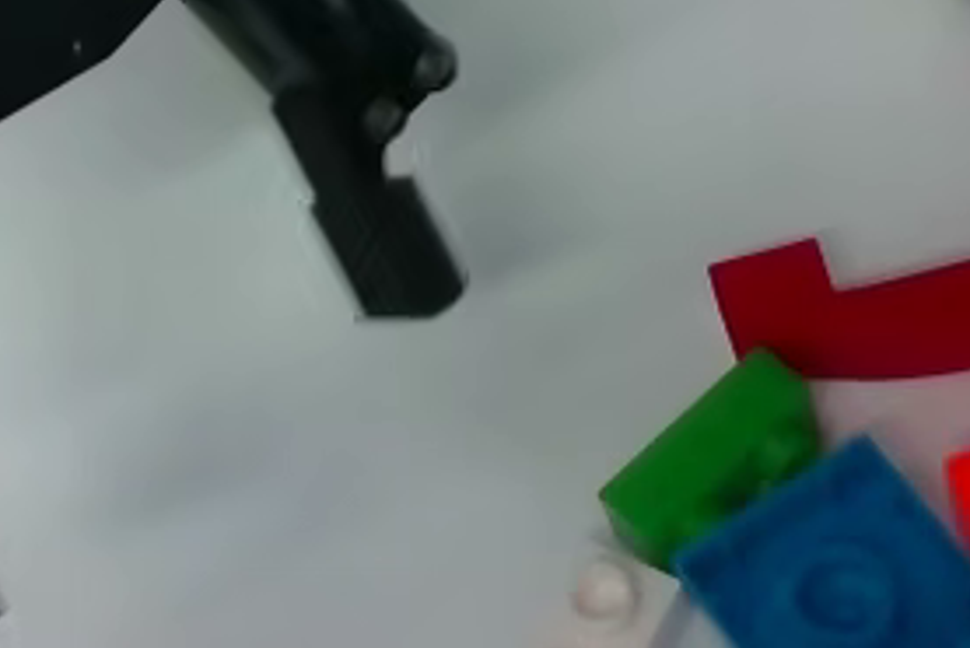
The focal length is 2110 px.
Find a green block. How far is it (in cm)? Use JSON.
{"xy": [740, 439], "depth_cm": 29.2}
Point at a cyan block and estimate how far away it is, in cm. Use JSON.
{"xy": [859, 614], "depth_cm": 27.5}
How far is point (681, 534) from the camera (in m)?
0.289
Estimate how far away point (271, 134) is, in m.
0.367
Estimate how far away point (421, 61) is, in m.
0.261
